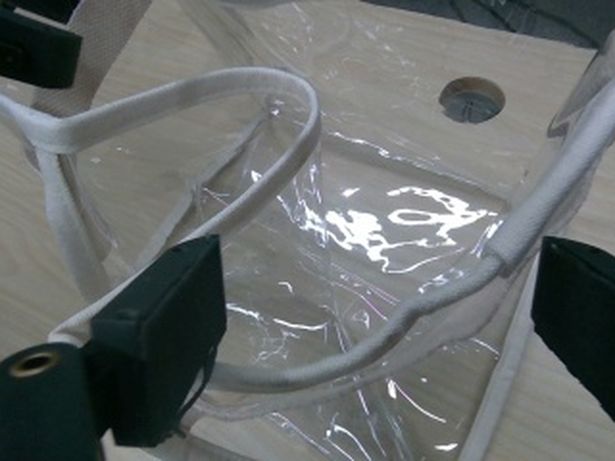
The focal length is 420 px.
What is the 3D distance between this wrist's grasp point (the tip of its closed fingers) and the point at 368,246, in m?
0.170

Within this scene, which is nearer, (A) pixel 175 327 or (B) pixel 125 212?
(A) pixel 175 327

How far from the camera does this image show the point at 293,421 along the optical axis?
0.239 m

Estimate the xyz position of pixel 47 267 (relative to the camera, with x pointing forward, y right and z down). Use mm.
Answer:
(333, -196, 28)

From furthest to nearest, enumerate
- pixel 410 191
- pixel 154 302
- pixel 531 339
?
pixel 410 191, pixel 531 339, pixel 154 302

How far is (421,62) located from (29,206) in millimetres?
353

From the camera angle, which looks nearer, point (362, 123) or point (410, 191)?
point (410, 191)

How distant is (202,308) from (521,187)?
25.7 centimetres

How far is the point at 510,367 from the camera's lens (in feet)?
0.737

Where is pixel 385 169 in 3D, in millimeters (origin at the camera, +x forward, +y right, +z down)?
(306, 58, -45)

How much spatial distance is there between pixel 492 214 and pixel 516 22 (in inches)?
48.93

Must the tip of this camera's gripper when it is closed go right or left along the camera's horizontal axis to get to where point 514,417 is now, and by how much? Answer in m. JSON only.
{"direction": "right", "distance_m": 0.092}

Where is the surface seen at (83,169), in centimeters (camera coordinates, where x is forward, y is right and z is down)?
(37.5, -19.1, -5.2)

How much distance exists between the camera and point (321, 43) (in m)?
0.390

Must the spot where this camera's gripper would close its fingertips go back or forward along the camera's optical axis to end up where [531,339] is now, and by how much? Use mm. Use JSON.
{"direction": "forward", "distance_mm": 118}

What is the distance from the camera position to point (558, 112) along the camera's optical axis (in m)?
0.294

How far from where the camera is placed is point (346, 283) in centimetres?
27.0

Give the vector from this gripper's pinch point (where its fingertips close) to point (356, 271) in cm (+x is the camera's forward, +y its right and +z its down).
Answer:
(16.2, 1.4, 2.1)

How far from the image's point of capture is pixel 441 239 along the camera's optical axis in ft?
0.888

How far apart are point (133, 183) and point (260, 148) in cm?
10.9

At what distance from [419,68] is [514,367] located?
25.0 cm

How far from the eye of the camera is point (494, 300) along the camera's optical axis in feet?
0.782

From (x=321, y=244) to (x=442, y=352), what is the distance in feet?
0.343

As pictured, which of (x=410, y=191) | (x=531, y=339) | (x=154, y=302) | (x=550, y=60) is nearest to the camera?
(x=154, y=302)

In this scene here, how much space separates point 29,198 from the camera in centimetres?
37.3

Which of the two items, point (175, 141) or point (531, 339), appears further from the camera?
point (175, 141)

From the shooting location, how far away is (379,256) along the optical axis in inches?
10.81
